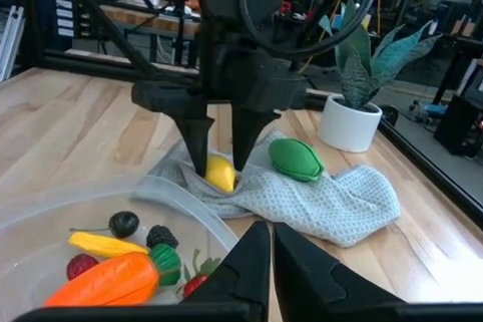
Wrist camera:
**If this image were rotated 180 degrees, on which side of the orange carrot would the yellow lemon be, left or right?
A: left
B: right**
A

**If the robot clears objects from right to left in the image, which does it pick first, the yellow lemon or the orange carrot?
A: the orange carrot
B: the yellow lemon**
B

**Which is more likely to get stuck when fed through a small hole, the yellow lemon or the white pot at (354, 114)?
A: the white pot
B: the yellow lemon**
A

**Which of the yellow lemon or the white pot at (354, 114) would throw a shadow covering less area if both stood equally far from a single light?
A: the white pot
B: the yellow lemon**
B

